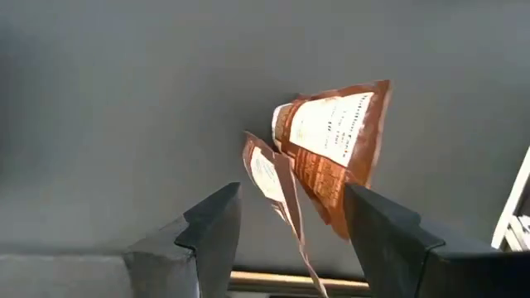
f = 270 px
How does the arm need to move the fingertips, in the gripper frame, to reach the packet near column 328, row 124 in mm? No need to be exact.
25 to the right, 18 up, 53 forward
